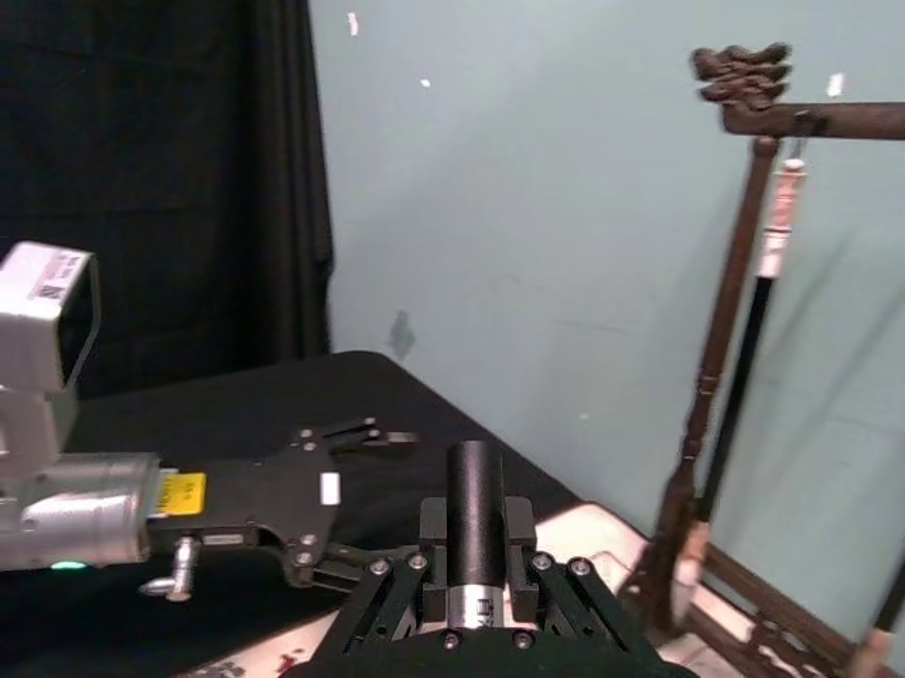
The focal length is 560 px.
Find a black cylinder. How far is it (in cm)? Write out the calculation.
Location: (475, 519)
Edge pixels: (476, 441), (476, 584)
Size in the image = 584 - 441 = 143 px
True size ≈ 4.0 cm
Distance = focal length × true size / size in the image = 560 × 4.0 / 143 = 15.7 cm
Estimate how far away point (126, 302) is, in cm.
80.8
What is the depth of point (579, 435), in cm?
52.2
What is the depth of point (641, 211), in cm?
43.1
